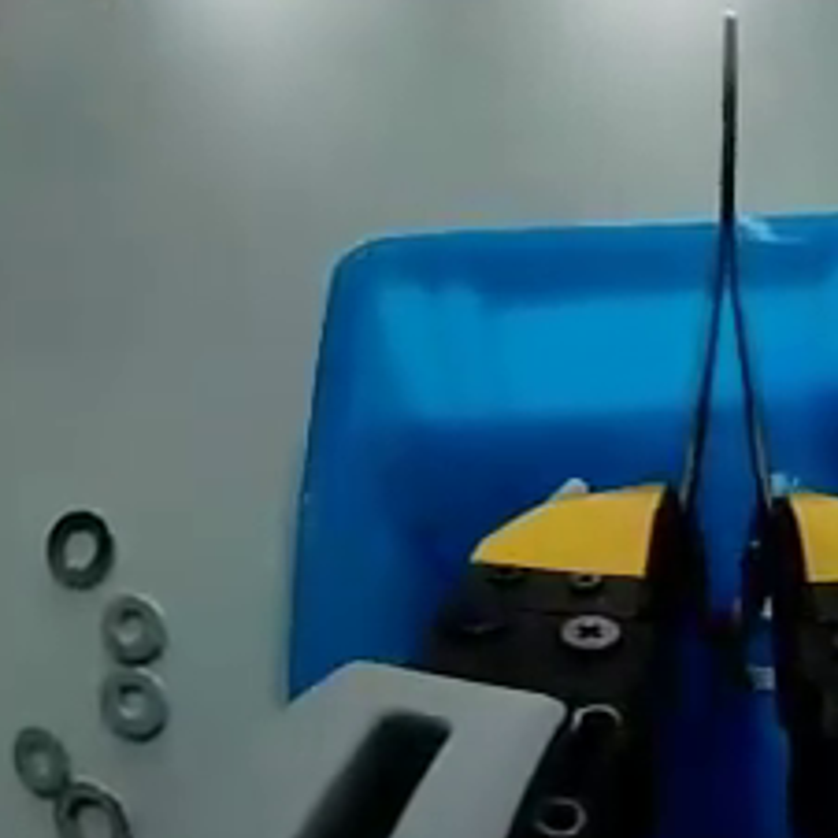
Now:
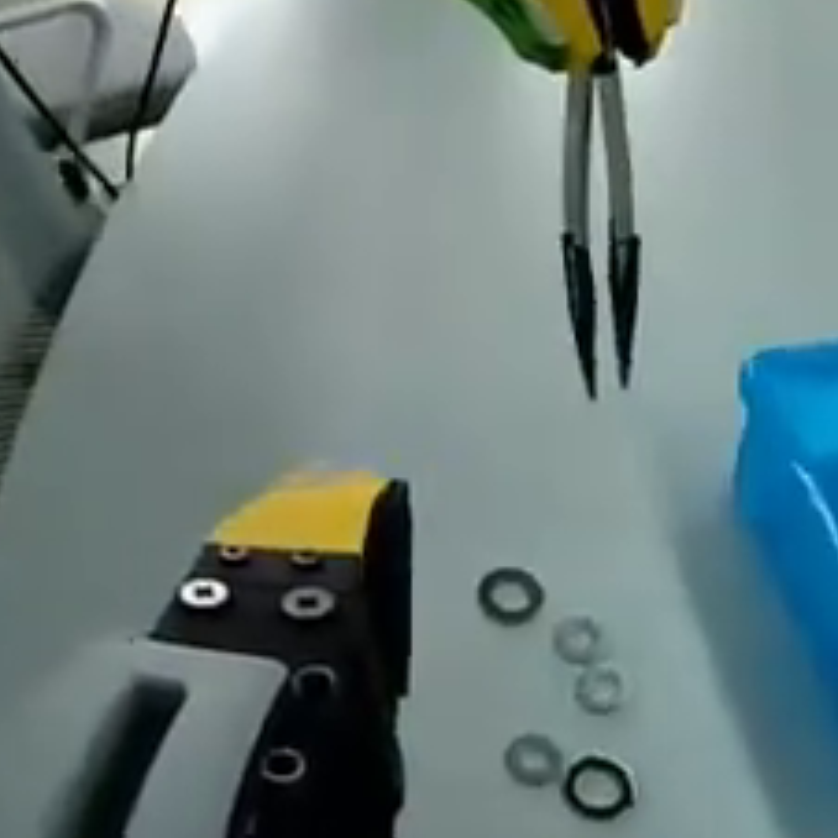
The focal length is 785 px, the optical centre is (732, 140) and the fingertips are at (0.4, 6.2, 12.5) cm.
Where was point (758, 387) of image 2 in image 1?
[349, 291]
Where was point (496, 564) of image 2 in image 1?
[77, 504]
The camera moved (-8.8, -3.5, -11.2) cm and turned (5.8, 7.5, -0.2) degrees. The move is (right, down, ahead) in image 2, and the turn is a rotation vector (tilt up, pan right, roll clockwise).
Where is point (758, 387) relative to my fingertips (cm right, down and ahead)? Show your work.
In image 1: (349, 291)
Lens distortion: noticeable, but triangulation still works here
Without the rotation = (349, 291) rotated by (-5.8, -7.5, 0.2) degrees = (199, 389)
Parallax in x = 199 - 758 = -559 px
Pixels from centre = 199 - 732 = -533 px
Depth = (focal length * move right - pixels from centre * move ahead) / parallax = (785 * (-8.8) - (-533) * (-11.2)) / (-559) = (-6908 - 5969.6) / (-559) = -12877.6 / (-559) = 23.0 cm
Right of the camera: about 0.8 cm
Down from the camera: about 7.5 cm
Offset = (right, down, depth) - fingertips = (0.8, 7.5, 23.0) - (0.4, 6.2, 12.5) = (0.4, 1.3, 10.5) cm
Would the fingertips close on that exact spot? no
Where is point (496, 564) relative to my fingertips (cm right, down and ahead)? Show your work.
In image 1: (77, 504)
Lens distortion: too large to triangulate
Estimated depth: about 20.2 cm
Right of the camera: about -7.0 cm
Down from the camera: about 12.6 cm
Offset = (right, down, depth) - fingertips = (-7.0, 12.6, 20.2) - (0.4, 6.2, 12.5) = (-7.4, 6.4, 7.7) cm
Would the fingertips close on that exact spot? no
